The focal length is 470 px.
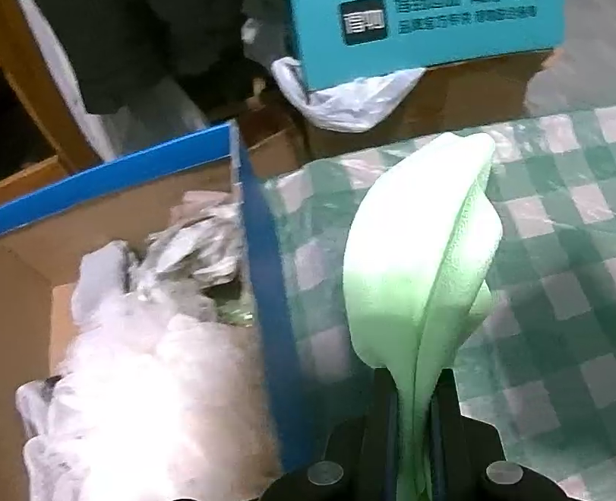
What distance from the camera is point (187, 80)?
0.804m

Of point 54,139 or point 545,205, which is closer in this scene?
point 545,205

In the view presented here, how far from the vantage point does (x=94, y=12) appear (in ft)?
1.498

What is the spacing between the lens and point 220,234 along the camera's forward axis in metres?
0.249

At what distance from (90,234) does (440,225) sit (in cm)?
29.7

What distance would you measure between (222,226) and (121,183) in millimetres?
98

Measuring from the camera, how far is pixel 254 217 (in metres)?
0.268

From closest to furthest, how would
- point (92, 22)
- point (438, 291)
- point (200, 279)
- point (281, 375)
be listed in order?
1. point (438, 291)
2. point (281, 375)
3. point (200, 279)
4. point (92, 22)

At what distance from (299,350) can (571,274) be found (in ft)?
0.680

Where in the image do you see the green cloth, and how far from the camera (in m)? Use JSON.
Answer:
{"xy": [426, 267], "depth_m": 0.110}

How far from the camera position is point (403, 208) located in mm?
125

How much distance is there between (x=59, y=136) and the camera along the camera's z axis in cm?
71.8

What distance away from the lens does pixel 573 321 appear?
0.943 ft

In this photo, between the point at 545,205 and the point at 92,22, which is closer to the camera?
the point at 545,205

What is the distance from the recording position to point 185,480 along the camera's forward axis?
179 mm

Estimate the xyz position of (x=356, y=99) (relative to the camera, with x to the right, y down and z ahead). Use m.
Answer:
(0.051, -0.174, 0.516)

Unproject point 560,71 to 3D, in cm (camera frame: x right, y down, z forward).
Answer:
(58.7, -44.4, 94.2)

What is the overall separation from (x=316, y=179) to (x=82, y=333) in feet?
0.699

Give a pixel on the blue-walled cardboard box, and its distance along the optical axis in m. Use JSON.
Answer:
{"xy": [122, 358], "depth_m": 0.208}
